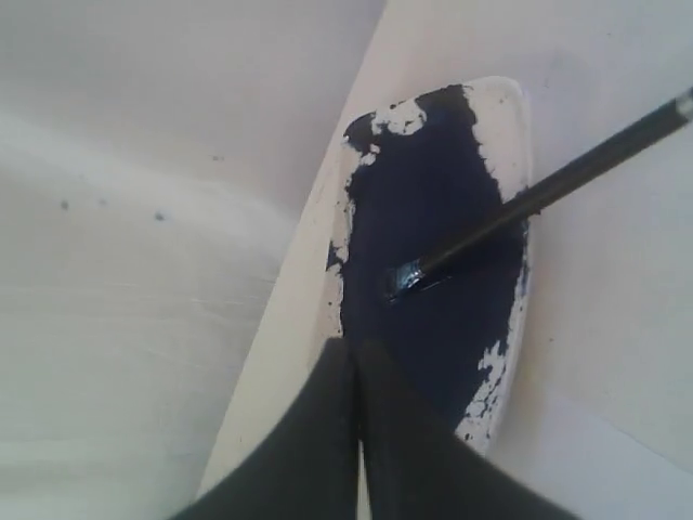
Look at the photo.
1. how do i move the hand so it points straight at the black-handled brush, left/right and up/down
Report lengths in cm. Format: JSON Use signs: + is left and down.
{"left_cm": -10.9, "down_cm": -4.8}
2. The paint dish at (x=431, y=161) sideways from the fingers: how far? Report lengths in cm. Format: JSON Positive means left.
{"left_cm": -6.3}
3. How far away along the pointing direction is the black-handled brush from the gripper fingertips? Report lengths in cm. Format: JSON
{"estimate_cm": 8.1}
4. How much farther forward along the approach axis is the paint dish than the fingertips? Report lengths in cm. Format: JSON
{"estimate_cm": 27.5}
